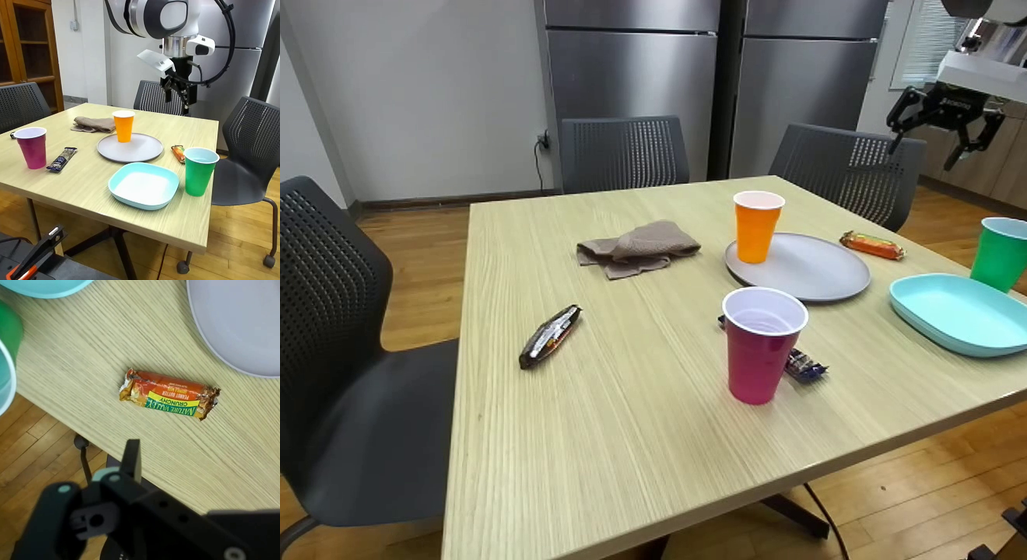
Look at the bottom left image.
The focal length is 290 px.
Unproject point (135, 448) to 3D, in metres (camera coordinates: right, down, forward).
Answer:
(-0.002, 0.014, 0.144)

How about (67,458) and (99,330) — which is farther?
(67,458)

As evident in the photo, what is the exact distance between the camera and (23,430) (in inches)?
48.07

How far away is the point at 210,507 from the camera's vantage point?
49.6 centimetres

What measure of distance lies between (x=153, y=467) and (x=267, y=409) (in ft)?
0.612

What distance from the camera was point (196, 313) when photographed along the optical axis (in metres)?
0.309

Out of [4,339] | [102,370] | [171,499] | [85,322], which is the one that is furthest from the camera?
[102,370]

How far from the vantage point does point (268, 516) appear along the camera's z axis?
0.093 metres

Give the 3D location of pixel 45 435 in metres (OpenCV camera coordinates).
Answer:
(-0.397, 0.063, 1.243)

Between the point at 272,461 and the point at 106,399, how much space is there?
0.292 meters

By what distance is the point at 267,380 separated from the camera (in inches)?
14.60

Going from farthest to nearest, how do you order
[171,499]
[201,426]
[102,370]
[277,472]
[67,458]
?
[67,458] > [277,472] > [201,426] > [102,370] > [171,499]

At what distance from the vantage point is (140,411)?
0.374m

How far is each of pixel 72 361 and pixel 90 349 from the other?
25mm

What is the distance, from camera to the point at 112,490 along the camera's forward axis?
11.0 cm

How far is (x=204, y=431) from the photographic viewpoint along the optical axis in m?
0.404

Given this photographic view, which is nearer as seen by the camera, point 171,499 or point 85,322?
point 171,499

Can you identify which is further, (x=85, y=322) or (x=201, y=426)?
(x=201, y=426)

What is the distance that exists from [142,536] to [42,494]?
0.132ft

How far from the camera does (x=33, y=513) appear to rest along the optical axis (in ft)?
0.324

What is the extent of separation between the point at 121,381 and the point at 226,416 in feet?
0.515

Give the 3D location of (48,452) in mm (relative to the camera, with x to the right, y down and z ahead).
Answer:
(-400, 141, 1292)

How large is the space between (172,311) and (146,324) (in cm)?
3.2
